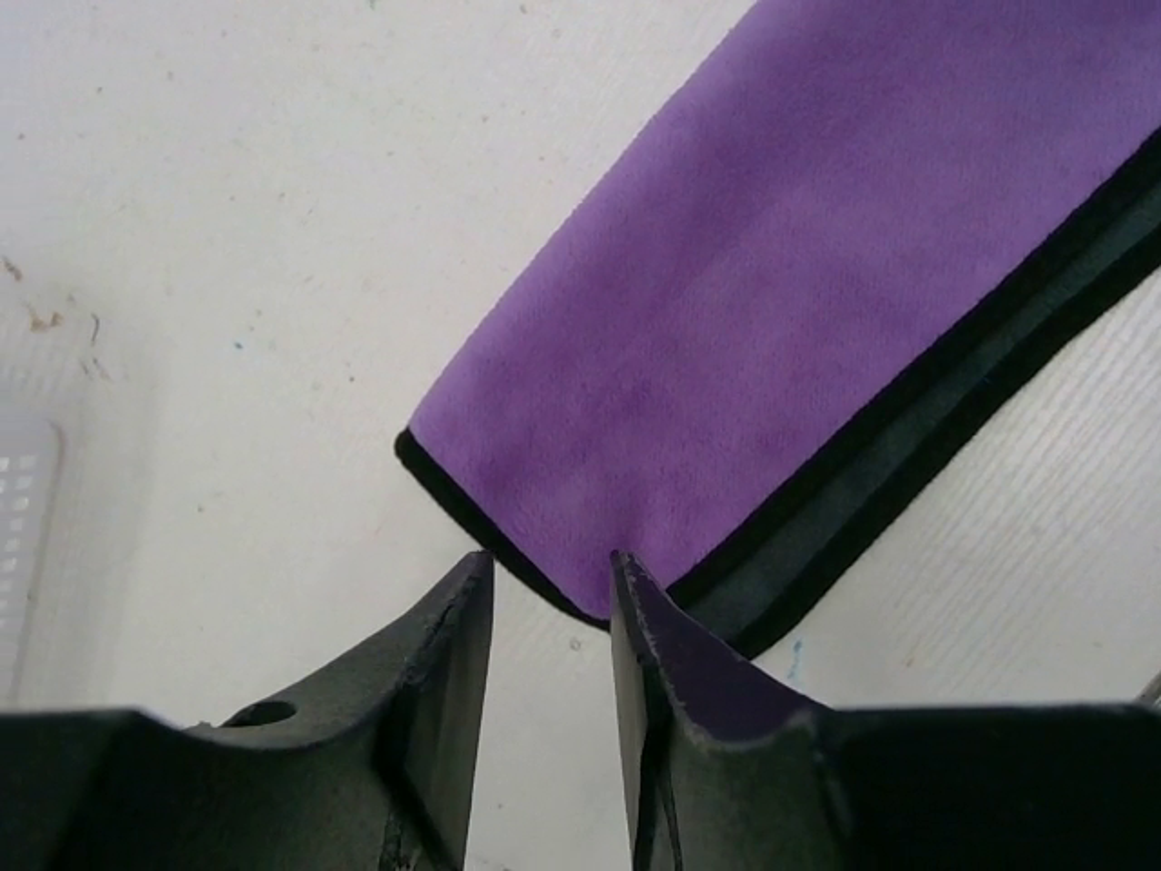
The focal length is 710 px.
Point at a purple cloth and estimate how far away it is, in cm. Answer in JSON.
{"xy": [864, 158], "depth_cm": 23.0}
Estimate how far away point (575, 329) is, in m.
0.248
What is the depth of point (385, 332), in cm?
29.3
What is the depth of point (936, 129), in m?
0.224
